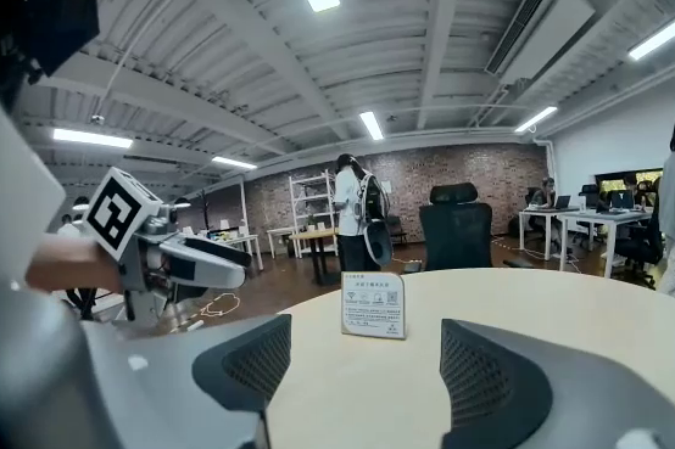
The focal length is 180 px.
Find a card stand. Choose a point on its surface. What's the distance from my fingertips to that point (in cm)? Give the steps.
Where the fingertips would meet: at (353, 316), depth ≈ 10.7 cm
Card stand: at (373, 306), depth ≈ 30.8 cm
Ahead = object depth - fingertip depth = 30.8 - 10.7 = 20.1 cm
Right of the fingertips ≈ 2.2 cm
Down from the fingertips ≈ 8.0 cm
Total distance = √(ahead² + right² + down²) = √(20.1² + 2.2² + 8.0²) = 21.7 cm
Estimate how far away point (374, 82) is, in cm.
228.1
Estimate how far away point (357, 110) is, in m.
3.055
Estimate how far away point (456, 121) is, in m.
3.425
